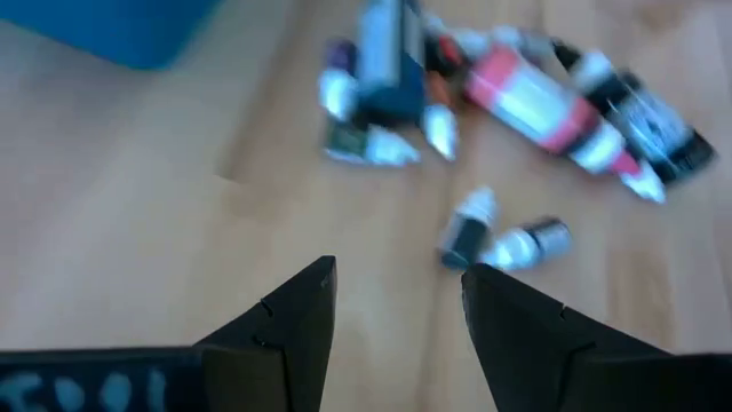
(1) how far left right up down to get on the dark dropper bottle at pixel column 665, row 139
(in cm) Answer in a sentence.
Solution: Go 16.9 cm to the right and 2.0 cm up.
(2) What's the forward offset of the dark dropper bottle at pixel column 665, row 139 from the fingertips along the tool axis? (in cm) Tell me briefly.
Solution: Roughly 12.7 cm.
